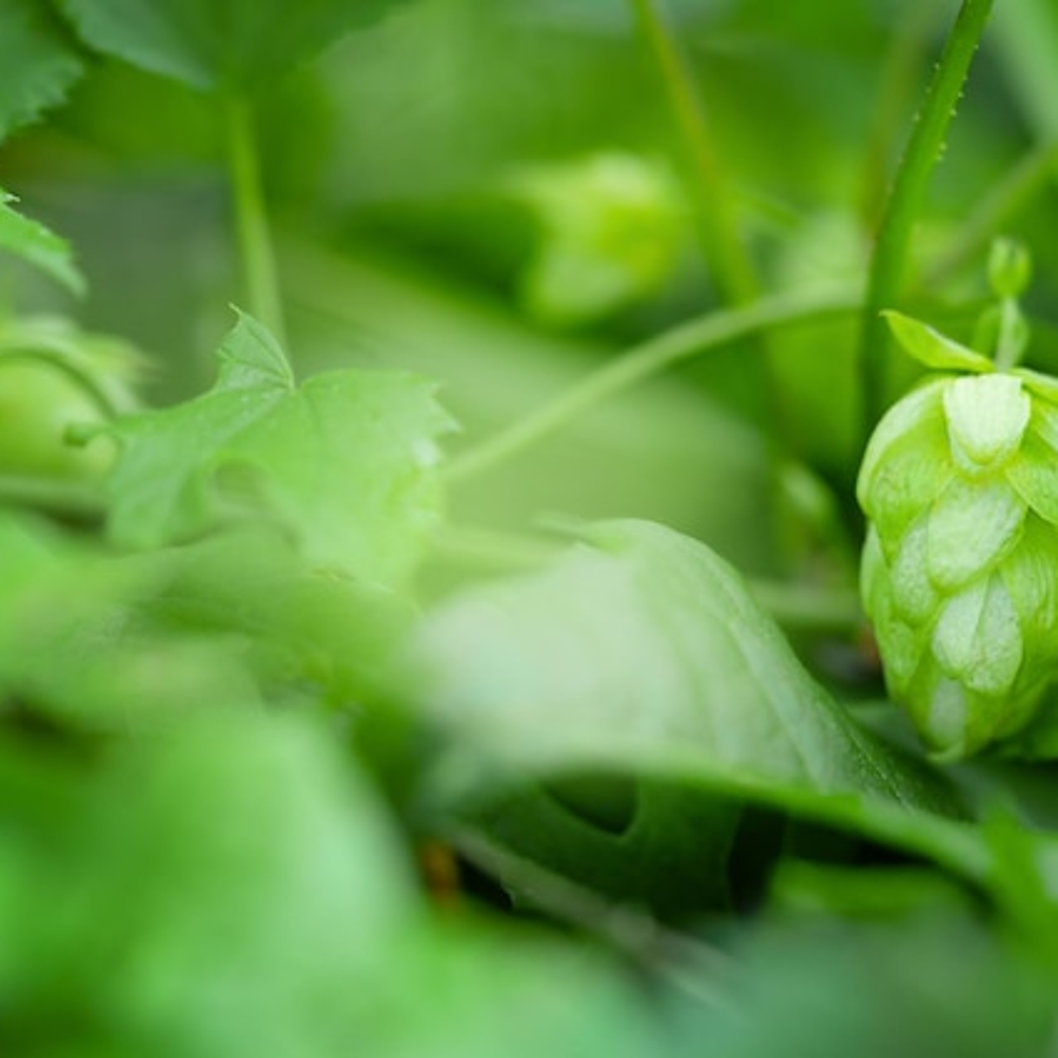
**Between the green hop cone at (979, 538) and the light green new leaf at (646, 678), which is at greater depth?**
I think the green hop cone.

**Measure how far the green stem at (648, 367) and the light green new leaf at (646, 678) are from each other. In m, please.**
Close to 0.11 m.

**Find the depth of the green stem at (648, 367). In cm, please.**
I'd say 31 cm.

